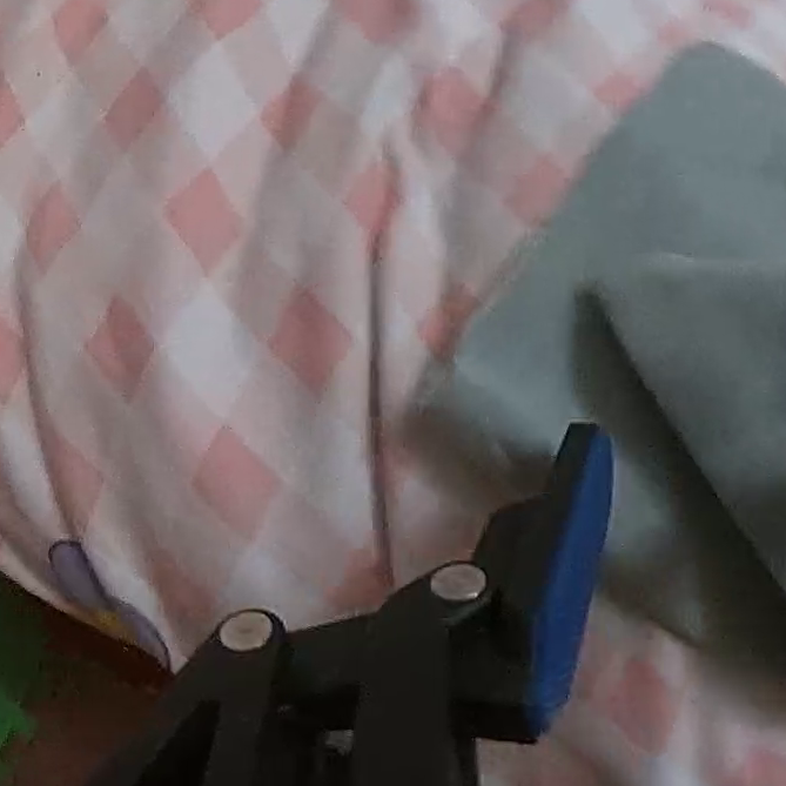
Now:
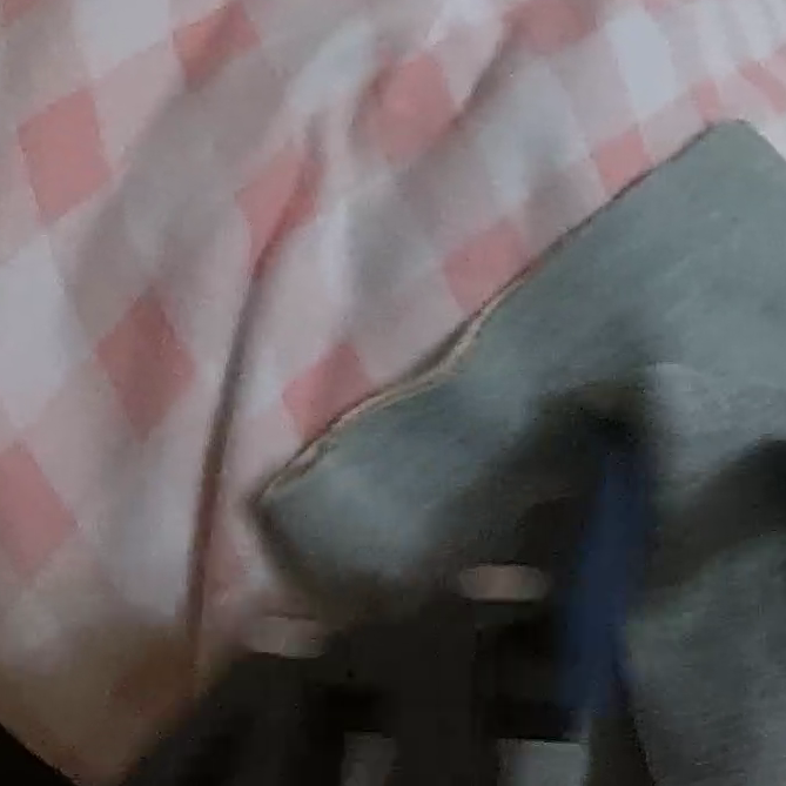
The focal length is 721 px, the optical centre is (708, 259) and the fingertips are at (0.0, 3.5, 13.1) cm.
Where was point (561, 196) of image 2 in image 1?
[580, 130]
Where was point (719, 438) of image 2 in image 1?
[740, 263]
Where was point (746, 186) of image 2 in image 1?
[724, 86]
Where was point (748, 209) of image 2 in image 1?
[730, 102]
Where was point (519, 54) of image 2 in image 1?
[518, 46]
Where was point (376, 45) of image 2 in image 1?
[412, 73]
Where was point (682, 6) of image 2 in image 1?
out of view
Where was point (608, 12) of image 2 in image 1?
out of view
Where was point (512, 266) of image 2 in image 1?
[557, 186]
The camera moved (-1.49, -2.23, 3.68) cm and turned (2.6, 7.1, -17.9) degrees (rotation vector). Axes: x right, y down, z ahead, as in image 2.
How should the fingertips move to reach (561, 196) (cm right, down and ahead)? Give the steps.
In image 1: (580, 130)
Lens distortion: small
With the camera's turn undone = (580, 130) rotated by (-2.6, -7.1, 17.9) degrees = (531, 112)
Parallax in y = 112 − 196 = -84 px
Pixels from centre = 112 − 259 = -147 px
Depth = (focal length × move down − pixels from centre × move ahead) ÷ parallax = (721 × (-2.23) − (-147) × 3.68) ÷ (-84) = (-1607.83 − (-540.96)) ÷ (-84) = -1066.87 ÷ (-84) = 12.7 cm
Right of the camera = (x − centre x) × depth ÷ focal length = (561 − 708) × 12.7 ÷ 721 = -2.6 cm
Down from the camera = (y − centre y) × depth ÷ focal length = (196 − 259) × 12.7 ÷ 721 = -1.1 cm
From the fingertips = (right, down, depth) − fingertips = (-2.6, -1.1, 12.7) − (0.0, 3.5, 13.1) = (-2.6, -4.6, -0.4) cm
Would closing now pinch that exact spot? no
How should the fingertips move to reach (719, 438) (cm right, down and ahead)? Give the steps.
In image 1: (740, 263)
Lens distortion: small
With the camera's turn undone = (740, 263) rotated by (-2.6, -7.1, 17.9) degrees = (644, 291)
Parallax in y = 291 − 438 = -147 px
Pixels from centre = 291 − 259 = 32 px
Depth = (focal length × move down − pixels from centre × move ahead) ÷ parallax = (721 × (-2.23) − 32 × 3.68) ÷ (-147) = (-1607.83 − 117.76) ÷ (-147) = -1725.59 ÷ (-147) = 11.7 cm
Right of the camera = (x − centre x) × depth ÷ focal length = (719 − 708) × 11.7 ÷ 721 = 0.2 cm
Down from the camera = (y − centre y) × depth ÷ focal length = (438 − 259) × 11.7 ÷ 721 = 2.9 cm
From the fingertips = (right, down, depth) − fingertips = (0.2, 2.9, 11.7) − (0.0, 3.5, 13.1) = (0.2, -0.6, -1.4) cm
Would closing now pinch that exact spot? yes
